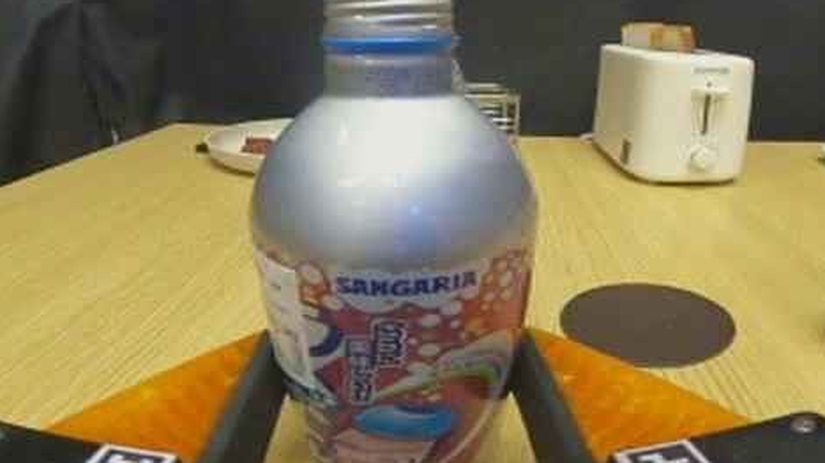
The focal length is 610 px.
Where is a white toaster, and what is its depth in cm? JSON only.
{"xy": [675, 92], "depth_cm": 45.1}
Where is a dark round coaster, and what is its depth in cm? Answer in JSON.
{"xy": [659, 326], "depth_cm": 23.6}
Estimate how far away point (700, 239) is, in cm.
34.5
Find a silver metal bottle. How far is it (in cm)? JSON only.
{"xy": [393, 211], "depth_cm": 10.2}
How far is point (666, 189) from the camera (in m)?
0.46
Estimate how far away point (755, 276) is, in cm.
27.9
